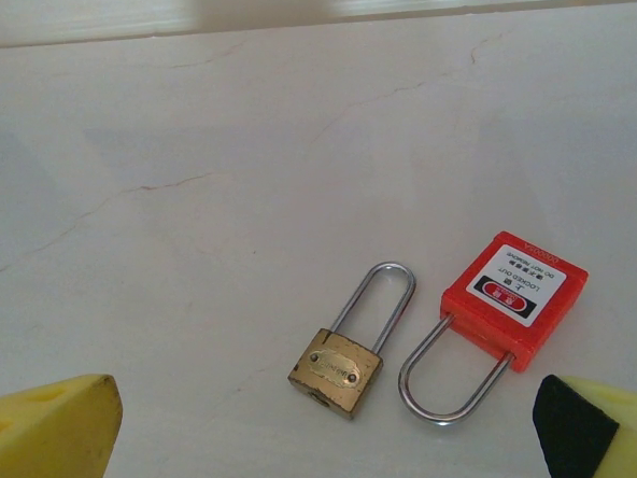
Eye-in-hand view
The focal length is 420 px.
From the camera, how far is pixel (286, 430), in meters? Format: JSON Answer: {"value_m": 0.164}
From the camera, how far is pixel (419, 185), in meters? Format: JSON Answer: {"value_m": 0.239}
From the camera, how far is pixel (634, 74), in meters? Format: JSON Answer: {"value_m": 0.271}
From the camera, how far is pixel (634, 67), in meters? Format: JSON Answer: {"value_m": 0.277}
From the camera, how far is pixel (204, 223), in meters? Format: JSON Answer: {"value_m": 0.250}
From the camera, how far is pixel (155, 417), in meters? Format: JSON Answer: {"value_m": 0.177}
